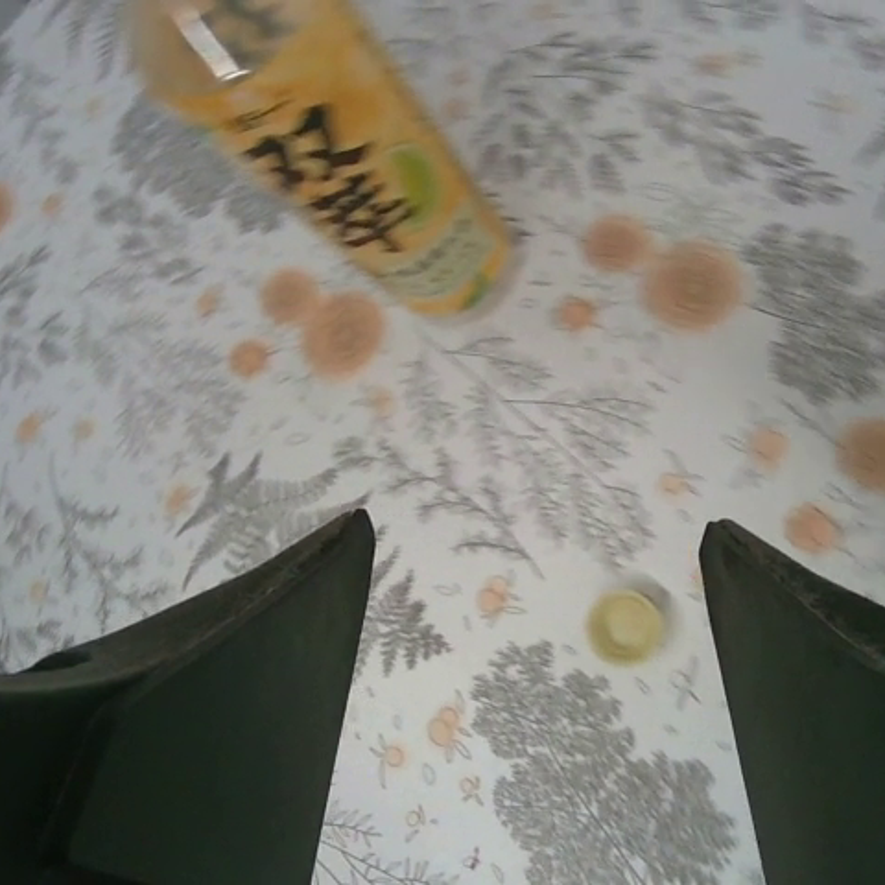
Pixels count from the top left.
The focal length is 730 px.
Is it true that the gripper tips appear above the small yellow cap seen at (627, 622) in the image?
yes
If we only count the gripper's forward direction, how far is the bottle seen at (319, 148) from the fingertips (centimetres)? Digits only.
12.3
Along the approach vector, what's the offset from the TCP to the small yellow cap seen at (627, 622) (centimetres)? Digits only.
5.5
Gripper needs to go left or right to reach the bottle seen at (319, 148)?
left
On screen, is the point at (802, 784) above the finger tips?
no
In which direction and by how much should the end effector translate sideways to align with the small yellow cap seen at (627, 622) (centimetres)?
3.6 right
